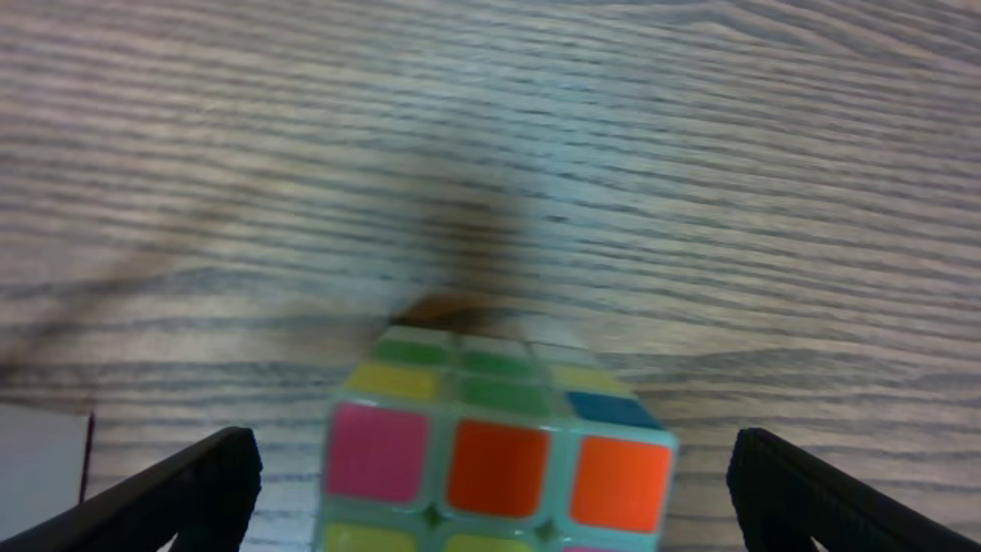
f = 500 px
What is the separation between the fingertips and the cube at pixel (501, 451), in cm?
1.9 centimetres
